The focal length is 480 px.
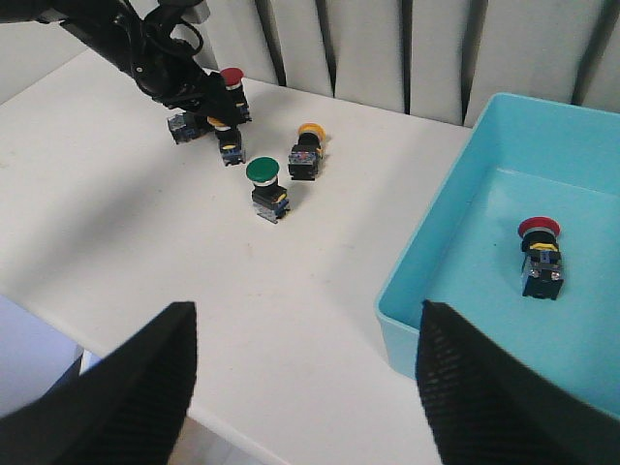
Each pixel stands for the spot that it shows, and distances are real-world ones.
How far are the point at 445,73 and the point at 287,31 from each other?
0.765ft

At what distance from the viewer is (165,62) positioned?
0.50 meters

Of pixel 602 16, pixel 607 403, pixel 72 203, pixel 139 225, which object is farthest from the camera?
pixel 72 203

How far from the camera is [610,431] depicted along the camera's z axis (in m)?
0.07

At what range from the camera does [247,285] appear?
20.74 inches

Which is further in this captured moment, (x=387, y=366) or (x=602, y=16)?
(x=602, y=16)

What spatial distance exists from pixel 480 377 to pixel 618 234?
0.51 m

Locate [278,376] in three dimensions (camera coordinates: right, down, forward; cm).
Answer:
(-2.7, 14.7, 45.4)

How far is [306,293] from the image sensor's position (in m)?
0.51

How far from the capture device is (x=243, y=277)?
53.4cm

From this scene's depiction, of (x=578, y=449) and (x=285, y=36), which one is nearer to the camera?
(x=578, y=449)

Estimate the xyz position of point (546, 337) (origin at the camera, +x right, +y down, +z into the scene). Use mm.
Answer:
(219, 106, 439)

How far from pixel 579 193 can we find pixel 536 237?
0.13 metres

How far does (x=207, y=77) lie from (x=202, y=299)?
0.828ft

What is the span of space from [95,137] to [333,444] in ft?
1.93

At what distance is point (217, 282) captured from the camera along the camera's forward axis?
535 mm

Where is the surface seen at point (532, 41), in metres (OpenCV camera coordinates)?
(0.241, -0.192, 0.515)

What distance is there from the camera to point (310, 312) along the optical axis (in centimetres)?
49.4

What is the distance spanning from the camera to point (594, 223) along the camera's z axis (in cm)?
51.4

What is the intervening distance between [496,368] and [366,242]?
1.521 ft

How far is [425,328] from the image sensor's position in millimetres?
109

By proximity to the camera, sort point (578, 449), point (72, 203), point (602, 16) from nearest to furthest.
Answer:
point (578, 449) < point (602, 16) < point (72, 203)
